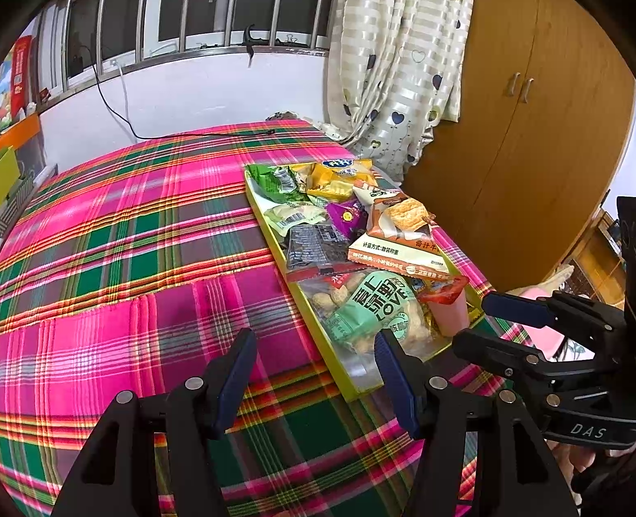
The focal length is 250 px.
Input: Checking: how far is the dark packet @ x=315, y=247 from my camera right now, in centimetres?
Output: Somewhere near 20.3 centimetres.
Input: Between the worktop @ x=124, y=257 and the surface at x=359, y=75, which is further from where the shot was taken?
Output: The surface at x=359, y=75 lies farther out.
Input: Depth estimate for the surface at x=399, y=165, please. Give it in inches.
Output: Around 38.4 inches.
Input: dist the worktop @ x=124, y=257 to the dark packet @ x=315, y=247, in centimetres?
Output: About 21.2 centimetres apart.
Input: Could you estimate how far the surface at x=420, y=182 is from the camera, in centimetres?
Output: The depth is 103.6 centimetres.
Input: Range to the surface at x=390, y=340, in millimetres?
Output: It's about 104 millimetres away.
